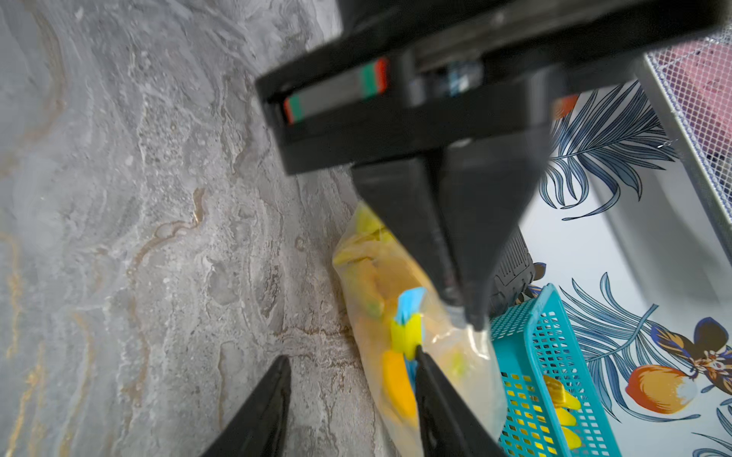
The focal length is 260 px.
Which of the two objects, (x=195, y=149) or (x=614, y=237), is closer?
(x=195, y=149)

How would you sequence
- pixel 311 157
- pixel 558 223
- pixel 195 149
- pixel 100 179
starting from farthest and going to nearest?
pixel 558 223, pixel 195 149, pixel 100 179, pixel 311 157

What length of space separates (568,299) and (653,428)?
0.228 meters

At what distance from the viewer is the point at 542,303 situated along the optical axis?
15.04 inches

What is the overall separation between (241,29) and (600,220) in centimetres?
64.4

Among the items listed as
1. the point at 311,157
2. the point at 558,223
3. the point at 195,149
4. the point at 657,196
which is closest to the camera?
the point at 311,157

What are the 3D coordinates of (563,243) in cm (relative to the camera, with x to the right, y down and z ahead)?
(42.1, 3.8, 51.5)

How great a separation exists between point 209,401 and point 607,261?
2.110 ft

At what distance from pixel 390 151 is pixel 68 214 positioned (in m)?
0.193

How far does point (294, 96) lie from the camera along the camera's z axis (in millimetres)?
70

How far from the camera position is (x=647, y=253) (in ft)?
1.454

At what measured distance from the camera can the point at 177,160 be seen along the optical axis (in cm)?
19.5

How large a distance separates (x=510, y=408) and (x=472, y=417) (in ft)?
1.180

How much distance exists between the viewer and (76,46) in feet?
0.568

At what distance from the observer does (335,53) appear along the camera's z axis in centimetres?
6.3

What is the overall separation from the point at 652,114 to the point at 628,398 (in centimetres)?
47.0

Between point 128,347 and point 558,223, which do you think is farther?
point 558,223

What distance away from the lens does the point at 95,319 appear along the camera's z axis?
0.467ft

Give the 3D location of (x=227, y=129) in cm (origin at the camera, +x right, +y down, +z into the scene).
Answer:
(-11.5, -8.0, 23.2)

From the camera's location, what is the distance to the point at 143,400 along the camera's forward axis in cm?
14.6

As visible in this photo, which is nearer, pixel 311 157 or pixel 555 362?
pixel 311 157

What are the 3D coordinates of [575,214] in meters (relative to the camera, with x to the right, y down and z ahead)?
(0.432, -0.016, 0.499)

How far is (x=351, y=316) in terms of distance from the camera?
23.6cm
